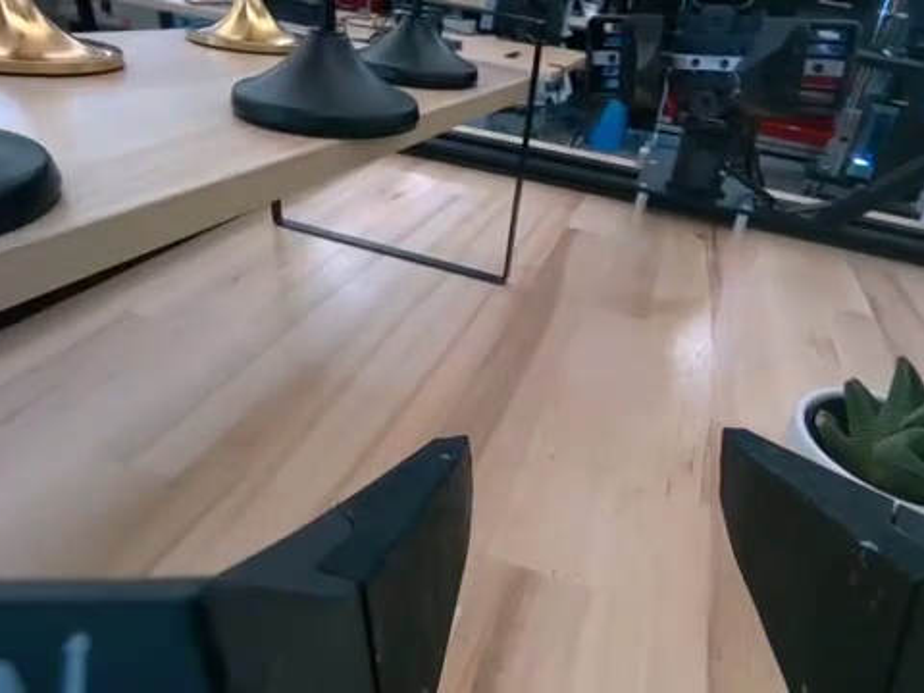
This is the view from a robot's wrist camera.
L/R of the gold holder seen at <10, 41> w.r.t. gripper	left
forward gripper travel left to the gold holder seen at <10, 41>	157 millimetres
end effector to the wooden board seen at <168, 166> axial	81 millimetres
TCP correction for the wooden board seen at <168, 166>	left 114 millimetres, up 45 millimetres
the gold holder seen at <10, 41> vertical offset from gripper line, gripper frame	up 85 millimetres
